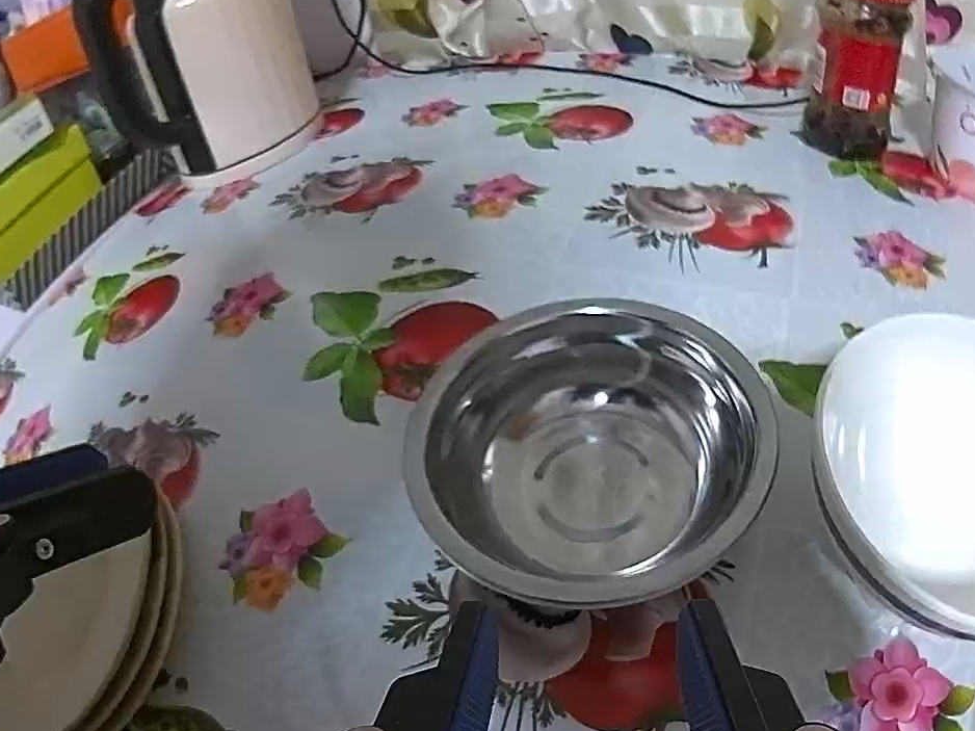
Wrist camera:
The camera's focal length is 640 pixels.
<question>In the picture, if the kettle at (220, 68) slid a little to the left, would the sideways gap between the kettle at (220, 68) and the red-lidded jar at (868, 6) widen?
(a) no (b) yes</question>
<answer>(b)</answer>
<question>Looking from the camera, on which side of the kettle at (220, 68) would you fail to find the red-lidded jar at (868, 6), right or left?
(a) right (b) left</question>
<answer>(b)</answer>
